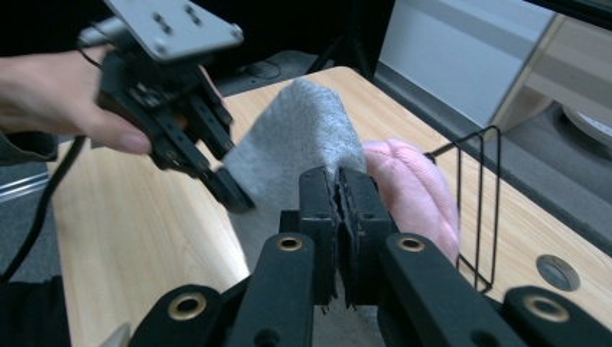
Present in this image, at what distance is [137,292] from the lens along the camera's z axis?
0.344m

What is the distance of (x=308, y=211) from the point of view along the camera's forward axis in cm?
8.0

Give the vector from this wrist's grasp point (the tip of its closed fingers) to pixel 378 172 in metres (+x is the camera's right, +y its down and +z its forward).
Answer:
(0.048, -0.007, 0.131)

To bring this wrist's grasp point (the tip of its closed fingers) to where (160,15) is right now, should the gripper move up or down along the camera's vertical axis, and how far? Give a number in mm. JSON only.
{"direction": "up", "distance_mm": 91}

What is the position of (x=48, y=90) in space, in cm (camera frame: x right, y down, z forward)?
(-18.1, -5.8, 21.9)

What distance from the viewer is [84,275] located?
1.158 ft

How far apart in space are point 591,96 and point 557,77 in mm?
126

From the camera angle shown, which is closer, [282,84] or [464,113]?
[282,84]

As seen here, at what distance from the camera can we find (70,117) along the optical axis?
0.218 metres

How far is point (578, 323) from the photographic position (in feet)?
0.161

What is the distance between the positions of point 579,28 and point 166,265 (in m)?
1.442

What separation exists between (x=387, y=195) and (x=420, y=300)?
19.3cm

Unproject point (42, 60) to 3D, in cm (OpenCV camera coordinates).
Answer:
(-19.3, -8.3, 22.8)

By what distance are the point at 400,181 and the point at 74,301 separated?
35.8 centimetres

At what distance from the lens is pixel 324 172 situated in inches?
3.87

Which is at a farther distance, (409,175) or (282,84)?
(282,84)

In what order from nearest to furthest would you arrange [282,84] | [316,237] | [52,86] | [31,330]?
[316,237] → [52,86] → [31,330] → [282,84]

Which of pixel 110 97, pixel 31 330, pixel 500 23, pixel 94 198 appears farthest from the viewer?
pixel 500 23

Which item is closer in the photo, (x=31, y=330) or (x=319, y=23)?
(x=31, y=330)

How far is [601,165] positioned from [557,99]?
515mm

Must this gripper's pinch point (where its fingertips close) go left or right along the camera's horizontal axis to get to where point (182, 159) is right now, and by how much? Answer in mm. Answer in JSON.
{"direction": "left", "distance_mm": 93}

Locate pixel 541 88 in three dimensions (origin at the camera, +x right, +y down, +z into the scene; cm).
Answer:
(93.6, -33.3, 123.1)

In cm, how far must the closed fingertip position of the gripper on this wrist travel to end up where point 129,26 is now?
13.3

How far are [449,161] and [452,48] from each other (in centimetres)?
115.7

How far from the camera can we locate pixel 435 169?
0.242 metres

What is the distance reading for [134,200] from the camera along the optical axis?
430mm

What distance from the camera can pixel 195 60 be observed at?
0.184 meters
